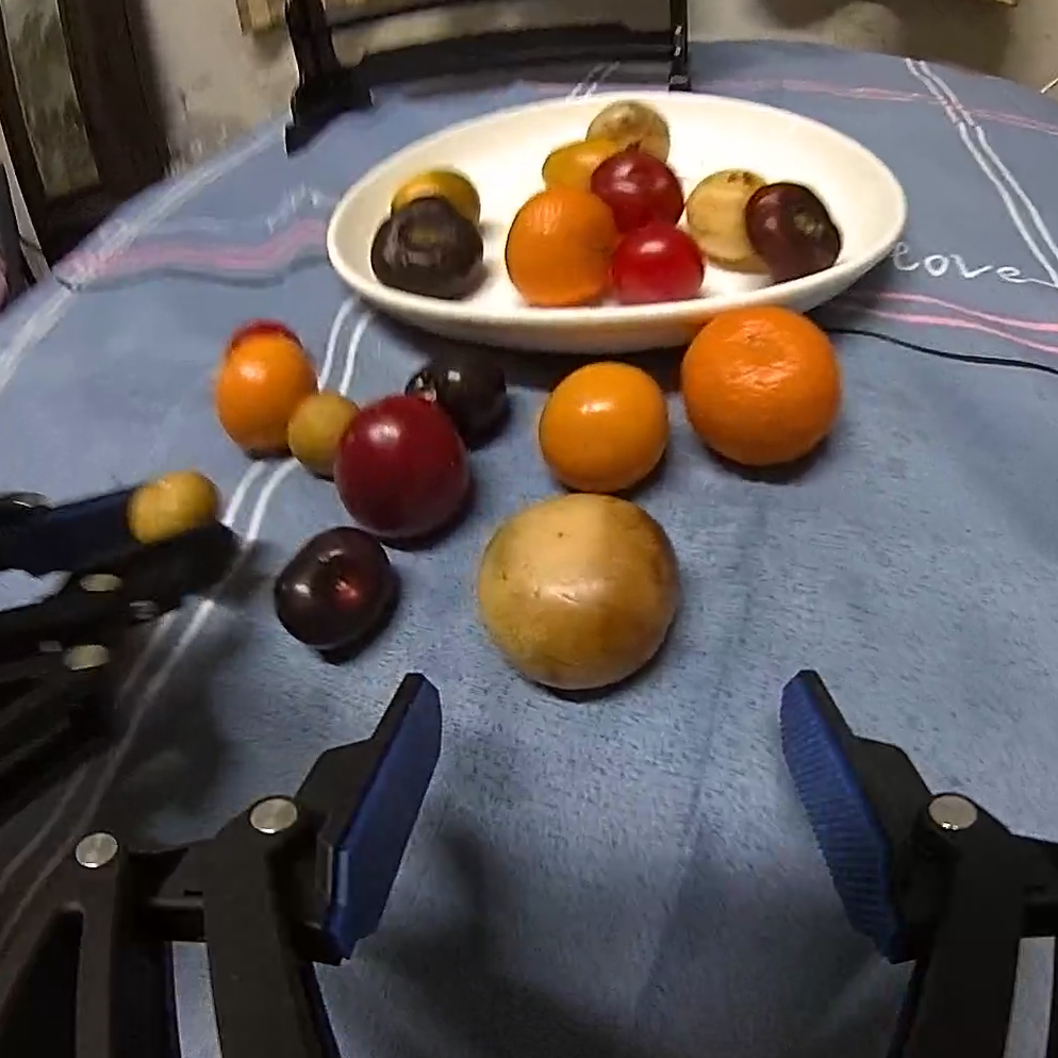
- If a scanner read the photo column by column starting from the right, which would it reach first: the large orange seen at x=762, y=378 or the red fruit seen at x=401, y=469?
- the large orange
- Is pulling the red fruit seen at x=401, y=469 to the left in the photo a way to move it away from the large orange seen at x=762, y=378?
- yes
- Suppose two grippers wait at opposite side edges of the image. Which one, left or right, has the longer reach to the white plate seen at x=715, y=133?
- left
